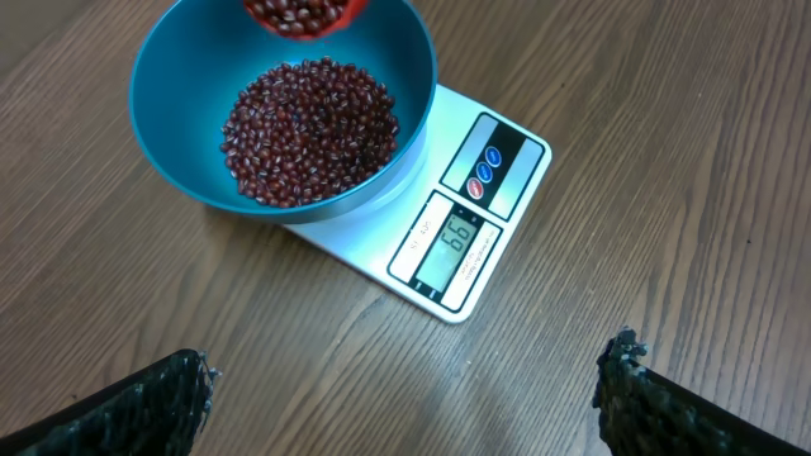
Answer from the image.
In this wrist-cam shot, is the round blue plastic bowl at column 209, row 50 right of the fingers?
No

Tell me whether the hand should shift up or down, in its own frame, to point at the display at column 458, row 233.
Down

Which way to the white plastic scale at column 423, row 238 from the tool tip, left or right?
Right

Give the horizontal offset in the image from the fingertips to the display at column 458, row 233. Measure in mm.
35 millimetres to the right

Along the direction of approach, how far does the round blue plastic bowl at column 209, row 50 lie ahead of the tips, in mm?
218 millimetres

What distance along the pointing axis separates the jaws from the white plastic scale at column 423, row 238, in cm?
17.5 centimetres

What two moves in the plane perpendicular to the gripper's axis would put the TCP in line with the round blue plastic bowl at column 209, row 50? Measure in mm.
128 millimetres to the left, then 60 millimetres up

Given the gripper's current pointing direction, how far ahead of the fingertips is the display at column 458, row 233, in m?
0.180 metres

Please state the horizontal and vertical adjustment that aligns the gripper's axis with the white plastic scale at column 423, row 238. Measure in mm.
11 millimetres to the right, then 55 millimetres down

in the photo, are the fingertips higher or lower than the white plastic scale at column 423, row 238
Lower

